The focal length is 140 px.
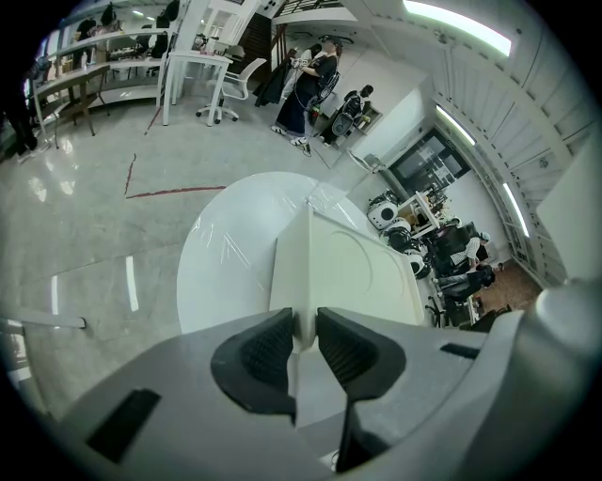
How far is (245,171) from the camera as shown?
1.215 metres

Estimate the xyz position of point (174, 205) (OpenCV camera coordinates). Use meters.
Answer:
(-0.868, -0.233, 0.754)

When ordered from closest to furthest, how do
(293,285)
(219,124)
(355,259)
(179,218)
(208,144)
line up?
1. (293,285)
2. (355,259)
3. (179,218)
4. (208,144)
5. (219,124)

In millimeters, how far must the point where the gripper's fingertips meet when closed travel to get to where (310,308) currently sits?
6

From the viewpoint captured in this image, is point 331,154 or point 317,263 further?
point 331,154

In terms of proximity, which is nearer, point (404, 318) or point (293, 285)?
point (293, 285)

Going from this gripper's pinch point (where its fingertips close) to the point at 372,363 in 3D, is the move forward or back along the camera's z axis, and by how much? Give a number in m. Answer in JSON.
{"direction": "back", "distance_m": 0.059}

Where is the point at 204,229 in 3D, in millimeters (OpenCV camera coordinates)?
(-131, -13, 168)

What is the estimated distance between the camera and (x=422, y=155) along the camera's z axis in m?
3.553

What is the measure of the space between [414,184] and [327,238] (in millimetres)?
5614

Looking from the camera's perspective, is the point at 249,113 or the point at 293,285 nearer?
the point at 293,285

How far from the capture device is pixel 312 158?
2.056m

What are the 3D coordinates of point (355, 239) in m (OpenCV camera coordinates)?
(0.070, -0.001, 0.184)

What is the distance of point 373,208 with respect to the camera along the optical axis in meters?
1.959

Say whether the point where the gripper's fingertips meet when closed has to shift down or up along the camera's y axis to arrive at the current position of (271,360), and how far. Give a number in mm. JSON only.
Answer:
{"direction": "down", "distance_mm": 23}

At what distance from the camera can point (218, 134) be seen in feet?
4.039

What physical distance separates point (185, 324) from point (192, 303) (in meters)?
0.024

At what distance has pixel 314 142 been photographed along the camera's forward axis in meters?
2.456

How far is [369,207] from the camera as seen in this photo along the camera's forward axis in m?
2.288

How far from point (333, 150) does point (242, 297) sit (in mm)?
3411

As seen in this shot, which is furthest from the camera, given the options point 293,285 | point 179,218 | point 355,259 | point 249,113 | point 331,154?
point 331,154

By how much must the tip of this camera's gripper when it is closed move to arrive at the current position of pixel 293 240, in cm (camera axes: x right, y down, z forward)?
(-1.9, -5.3, 4.6)

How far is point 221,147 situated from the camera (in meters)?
1.175

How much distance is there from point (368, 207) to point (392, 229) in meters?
0.693

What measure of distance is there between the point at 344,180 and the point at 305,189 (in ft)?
0.350

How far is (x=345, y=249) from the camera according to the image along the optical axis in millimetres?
167

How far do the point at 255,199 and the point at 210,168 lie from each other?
1.189 meters
